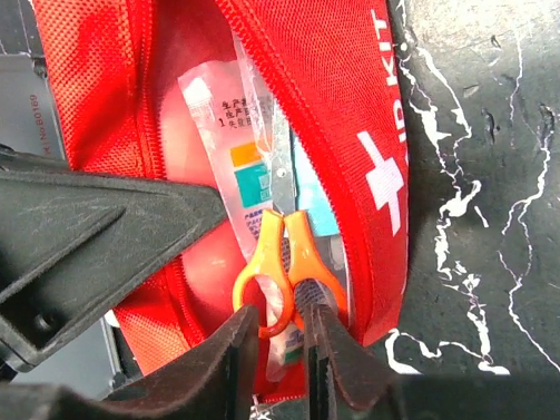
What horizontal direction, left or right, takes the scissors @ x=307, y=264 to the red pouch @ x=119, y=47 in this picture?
left

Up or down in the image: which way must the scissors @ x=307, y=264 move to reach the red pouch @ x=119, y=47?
up

